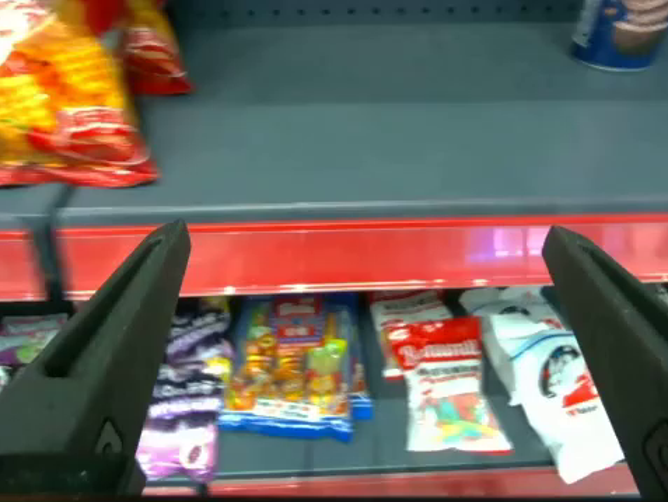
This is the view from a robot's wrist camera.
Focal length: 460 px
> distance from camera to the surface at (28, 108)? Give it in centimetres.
Looks like 23.4 centimetres.
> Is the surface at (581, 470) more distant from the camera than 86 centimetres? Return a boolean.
False
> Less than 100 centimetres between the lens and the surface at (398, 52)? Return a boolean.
True
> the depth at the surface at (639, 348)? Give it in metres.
Roughly 0.089 metres from the viewpoint.
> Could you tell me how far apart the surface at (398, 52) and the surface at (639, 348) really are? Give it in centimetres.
36.3 centimetres or so.
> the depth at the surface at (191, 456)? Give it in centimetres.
Somewhere near 51.9 centimetres.
